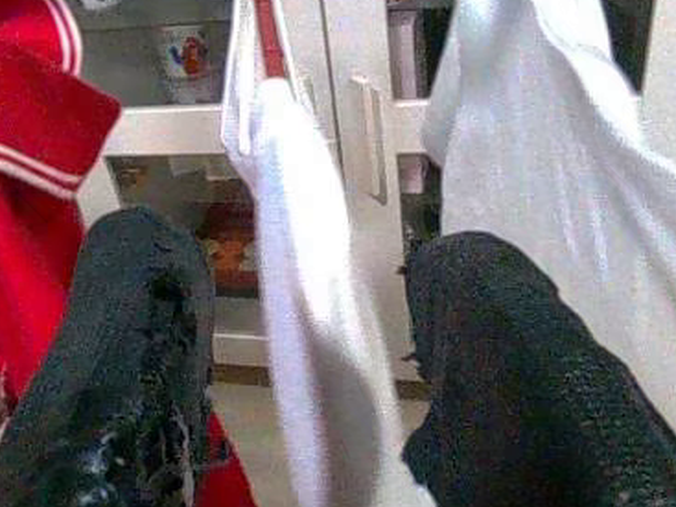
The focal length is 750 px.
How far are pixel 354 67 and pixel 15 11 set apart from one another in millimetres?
482

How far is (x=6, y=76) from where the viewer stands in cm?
22.3

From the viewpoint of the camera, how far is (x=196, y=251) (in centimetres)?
9.2

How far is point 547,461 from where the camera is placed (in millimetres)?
69

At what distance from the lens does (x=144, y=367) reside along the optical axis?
0.217 feet

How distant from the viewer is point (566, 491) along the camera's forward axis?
66 millimetres

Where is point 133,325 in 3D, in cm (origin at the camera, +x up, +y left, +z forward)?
(-0.7, 1.9, 7.0)

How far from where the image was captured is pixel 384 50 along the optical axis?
742 millimetres

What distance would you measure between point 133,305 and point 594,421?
43 millimetres

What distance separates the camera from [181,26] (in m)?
0.868

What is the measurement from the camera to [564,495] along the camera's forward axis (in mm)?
66

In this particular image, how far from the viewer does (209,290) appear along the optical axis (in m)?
0.095

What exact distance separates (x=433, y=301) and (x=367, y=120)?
2.340 feet

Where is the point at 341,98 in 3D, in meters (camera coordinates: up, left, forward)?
(0.166, -0.003, 0.792)

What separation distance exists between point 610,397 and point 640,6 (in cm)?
71.8

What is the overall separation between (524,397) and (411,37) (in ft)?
2.346

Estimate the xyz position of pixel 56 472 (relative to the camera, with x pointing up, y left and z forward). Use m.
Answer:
(-0.017, 0.022, 0.057)

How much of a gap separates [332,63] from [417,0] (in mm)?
105
